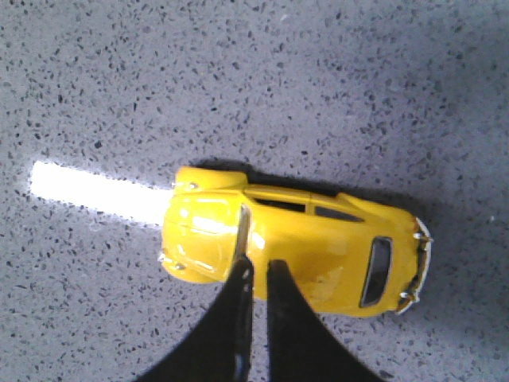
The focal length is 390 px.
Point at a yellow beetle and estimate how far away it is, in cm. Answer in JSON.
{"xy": [355, 254], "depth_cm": 13.8}
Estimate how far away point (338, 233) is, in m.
0.137
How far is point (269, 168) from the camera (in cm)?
17.4
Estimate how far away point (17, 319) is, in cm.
19.3
